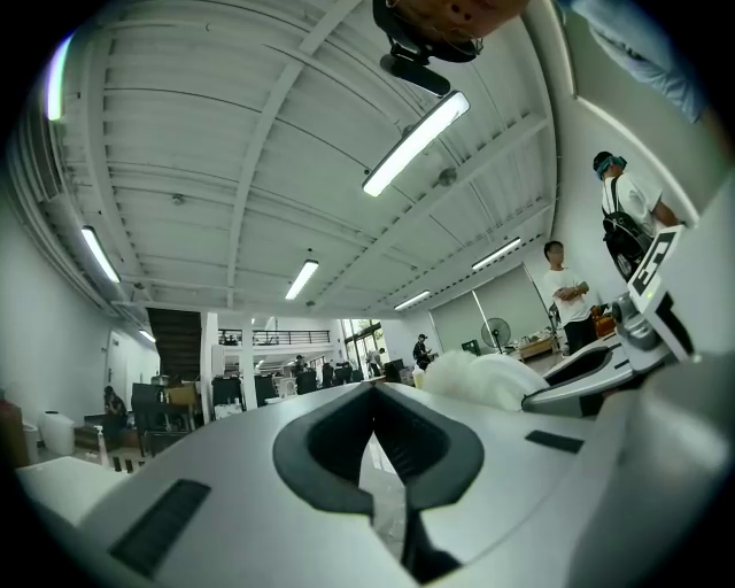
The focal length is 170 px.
Estimate depth: the surface at (518,291).
[1] 2.22 meters
[2] 4.12 meters
[3] 14.13 meters
[4] 7.63 meters
-> [2]
Distance from camera: which is greater, the surface at (376,330) or the surface at (487,187)?
[1] the surface at (376,330)
[2] the surface at (487,187)
-> [1]
Checking: how far is the surface at (223,391) from my camera right now?
[1] 9.97 meters
[2] 19.60 meters
[3] 5.08 meters
[4] 2.58 meters
-> [4]
What's the camera depth reading for the surface at (241,287)?
[1] 2.09 meters
[2] 2.96 meters
-> [2]
Which one is closer to the lens, the surface at (415,229) or the surface at (286,384), in this image?
[1] the surface at (415,229)
[2] the surface at (286,384)
-> [1]
